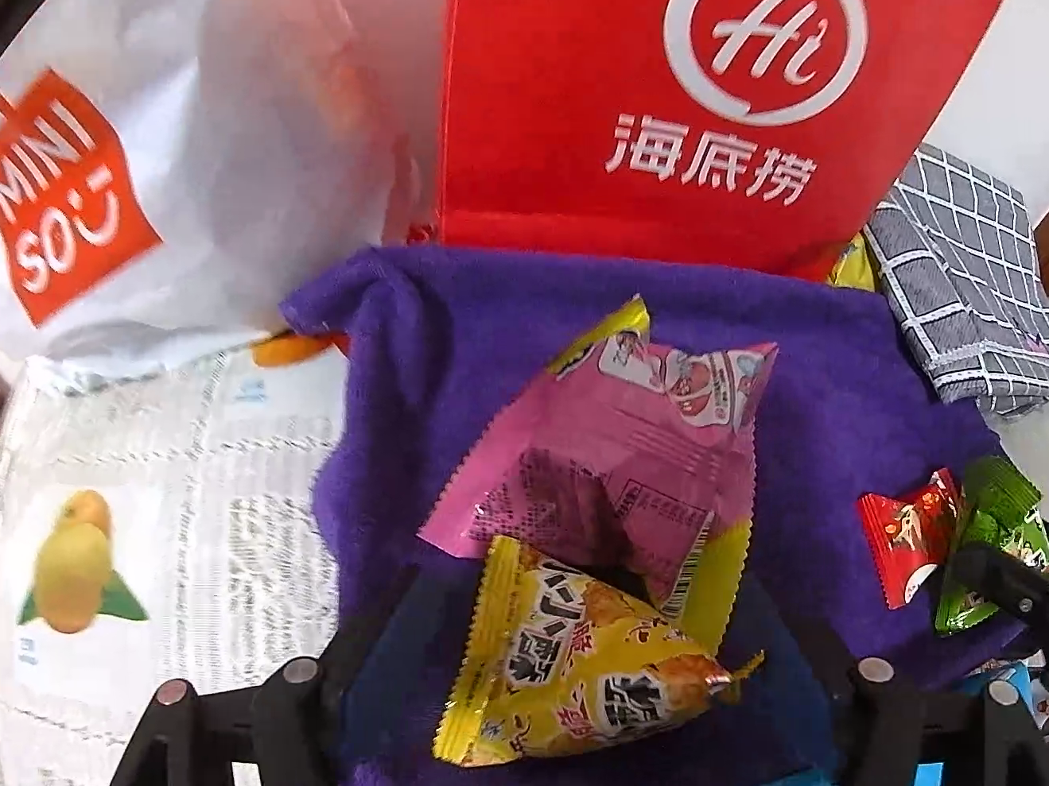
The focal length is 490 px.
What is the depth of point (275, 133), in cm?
11.1
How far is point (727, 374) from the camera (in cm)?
13.7
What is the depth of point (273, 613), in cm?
13.6
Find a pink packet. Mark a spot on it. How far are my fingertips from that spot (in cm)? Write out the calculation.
Where the fingertips would meet: at (586, 570), depth ≈ 13.1 cm
Pink packet: at (624, 452), depth ≈ 12.8 cm
Ahead = object depth - fingertip depth = 12.8 - 13.1 = -0.3 cm
Right of the fingertips ≈ 1.0 cm
Down from the fingertips ≈ -3.2 cm
Distance = √(ahead² + right² + down²) = √((-0.3)² + 1.0² + (-3.2)²) = 3.4 cm
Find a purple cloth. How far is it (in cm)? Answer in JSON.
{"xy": [452, 330], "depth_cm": 19.5}
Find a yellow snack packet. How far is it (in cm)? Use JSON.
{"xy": [602, 646], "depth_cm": 10.7}
